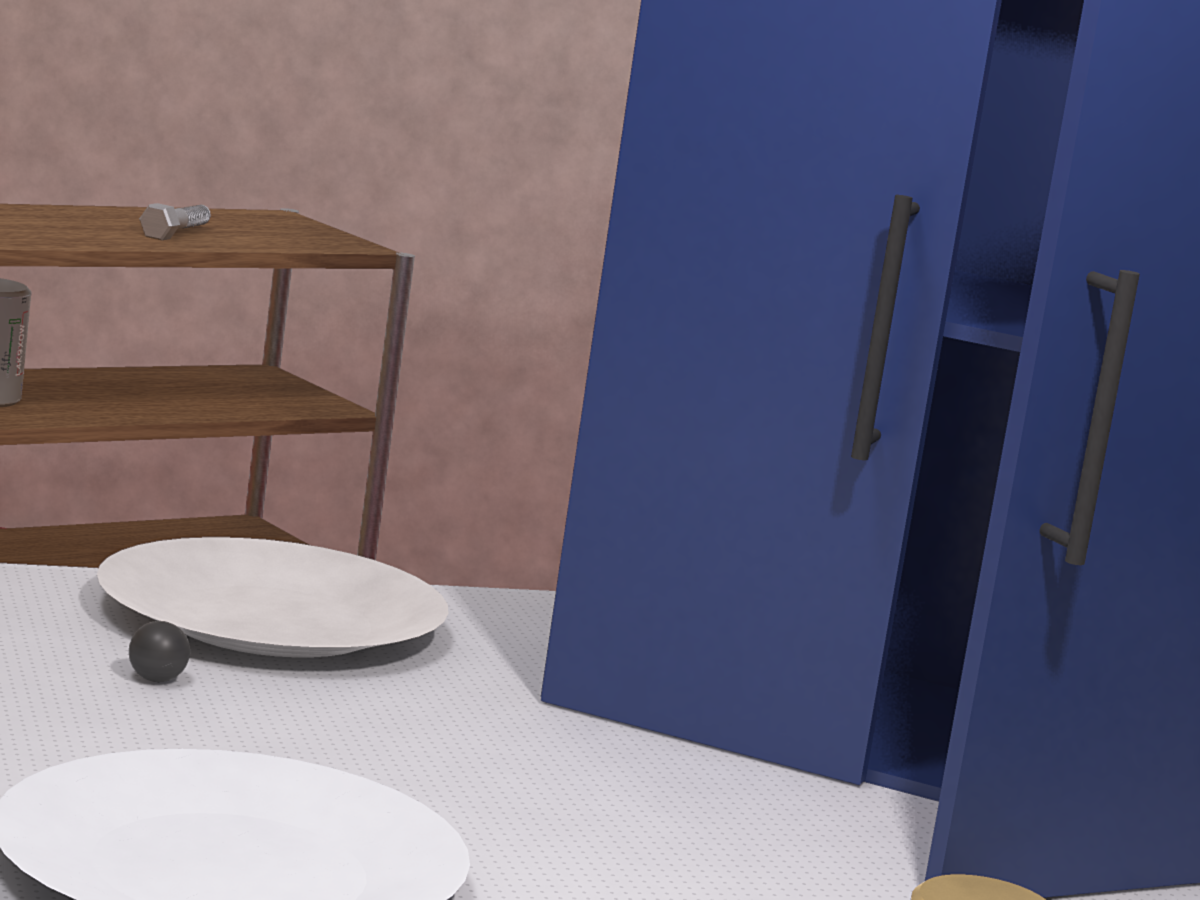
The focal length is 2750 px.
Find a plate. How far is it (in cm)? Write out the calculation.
Pixel: (272, 595)
Endpoints: (98, 578), (445, 617)
Apparent size = sqrt((445 - 98)^2 + (617 - 578)^2) = 349 px
Physical size ≈ 24.3 cm
Depth = focal length * physical size / apparent size = 2750 * 24.3 / 349 = 191.5 cm
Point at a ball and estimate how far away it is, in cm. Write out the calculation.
Pixel: (159, 651)
Endpoints: (128, 651), (189, 651)
Apparent size = 189 - 128 = 61 px
Physical size ≈ 3.9 cm
Depth = focal length * physical size / apparent size = 2750 * 3.9 / 61 = 175.8 cm
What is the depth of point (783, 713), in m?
1.793
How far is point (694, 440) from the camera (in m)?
1.784
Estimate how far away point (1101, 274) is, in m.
1.516
